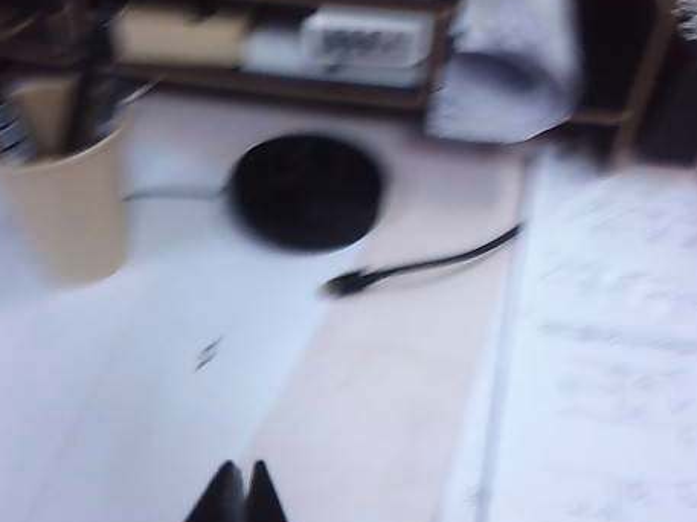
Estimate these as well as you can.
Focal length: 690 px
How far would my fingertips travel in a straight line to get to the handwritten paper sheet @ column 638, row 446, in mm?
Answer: It measures 281mm.
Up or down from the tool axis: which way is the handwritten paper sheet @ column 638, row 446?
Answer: Move the gripper down.
